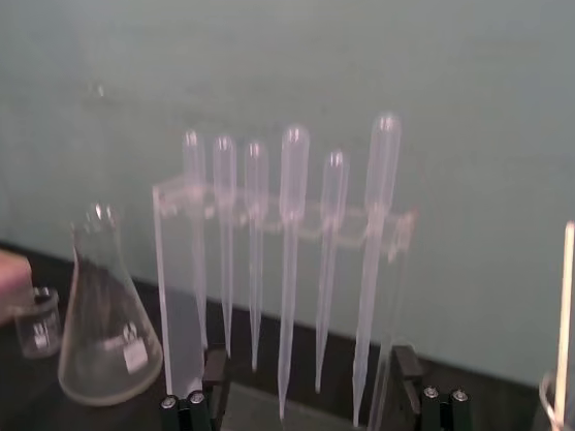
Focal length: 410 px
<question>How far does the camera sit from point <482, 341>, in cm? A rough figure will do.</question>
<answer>Its depth is about 64 cm.</answer>
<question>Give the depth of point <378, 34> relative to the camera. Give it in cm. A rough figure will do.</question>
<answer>Roughly 55 cm.</answer>
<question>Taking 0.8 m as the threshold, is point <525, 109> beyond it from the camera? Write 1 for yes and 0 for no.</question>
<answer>0</answer>
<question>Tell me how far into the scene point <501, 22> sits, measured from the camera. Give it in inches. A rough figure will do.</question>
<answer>I'd say 19 in.</answer>
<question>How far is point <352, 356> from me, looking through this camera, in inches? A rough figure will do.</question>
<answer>The depth is 15 in.</answer>
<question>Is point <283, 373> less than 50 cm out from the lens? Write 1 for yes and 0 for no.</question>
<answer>1</answer>
